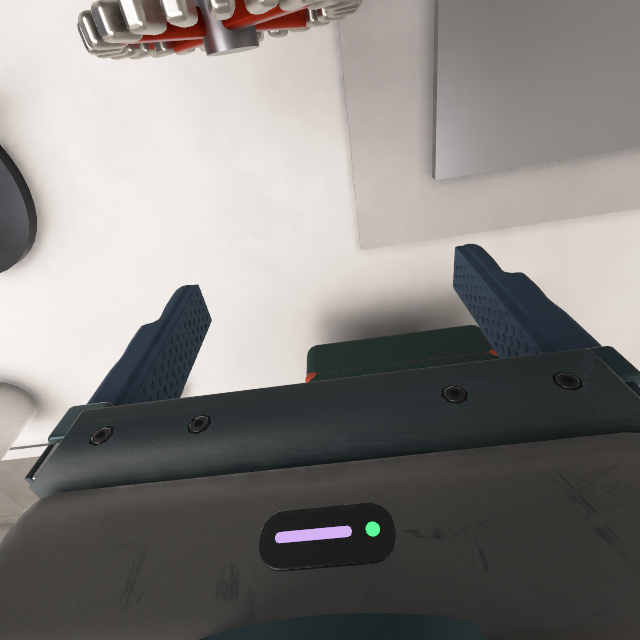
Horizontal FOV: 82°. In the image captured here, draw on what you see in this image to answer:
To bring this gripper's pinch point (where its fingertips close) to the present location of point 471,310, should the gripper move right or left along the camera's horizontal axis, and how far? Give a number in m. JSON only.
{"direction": "right", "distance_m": 0.056}

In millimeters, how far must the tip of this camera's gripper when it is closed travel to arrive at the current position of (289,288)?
239

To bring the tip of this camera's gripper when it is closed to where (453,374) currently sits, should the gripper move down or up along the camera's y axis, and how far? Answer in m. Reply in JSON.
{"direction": "down", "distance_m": 0.027}

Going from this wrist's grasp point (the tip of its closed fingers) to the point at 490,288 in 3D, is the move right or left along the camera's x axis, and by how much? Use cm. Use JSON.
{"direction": "right", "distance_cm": 5.4}

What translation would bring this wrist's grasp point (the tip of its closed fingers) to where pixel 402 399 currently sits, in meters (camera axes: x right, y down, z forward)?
(0.013, 0.031, -0.092)

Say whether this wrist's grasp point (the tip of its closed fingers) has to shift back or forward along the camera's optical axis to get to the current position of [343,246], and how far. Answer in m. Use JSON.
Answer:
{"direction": "forward", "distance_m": 0.209}

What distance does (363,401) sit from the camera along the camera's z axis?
0.072 metres

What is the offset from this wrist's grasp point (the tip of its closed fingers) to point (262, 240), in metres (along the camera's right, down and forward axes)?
(-0.061, -0.064, 0.205)

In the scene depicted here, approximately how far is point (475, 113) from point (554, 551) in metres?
0.330

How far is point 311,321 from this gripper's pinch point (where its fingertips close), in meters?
0.261

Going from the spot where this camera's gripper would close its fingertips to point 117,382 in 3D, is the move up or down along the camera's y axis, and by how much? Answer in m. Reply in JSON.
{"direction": "down", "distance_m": 0.034}

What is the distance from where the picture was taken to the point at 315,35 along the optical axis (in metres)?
0.278

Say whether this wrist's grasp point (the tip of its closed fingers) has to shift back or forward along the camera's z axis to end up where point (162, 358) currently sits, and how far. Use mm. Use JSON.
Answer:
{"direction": "back", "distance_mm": 41}

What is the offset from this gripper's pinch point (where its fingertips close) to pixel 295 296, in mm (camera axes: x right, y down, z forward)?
(-30, -10, 241)

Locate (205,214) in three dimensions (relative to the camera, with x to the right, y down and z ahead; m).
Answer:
(-0.110, -0.102, 0.352)

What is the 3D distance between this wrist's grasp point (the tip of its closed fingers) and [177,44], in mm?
159

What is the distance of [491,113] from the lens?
0.965 feet

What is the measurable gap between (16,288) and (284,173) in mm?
317

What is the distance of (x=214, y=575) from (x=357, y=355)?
12.08 inches

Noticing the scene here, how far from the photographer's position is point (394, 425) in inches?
2.60
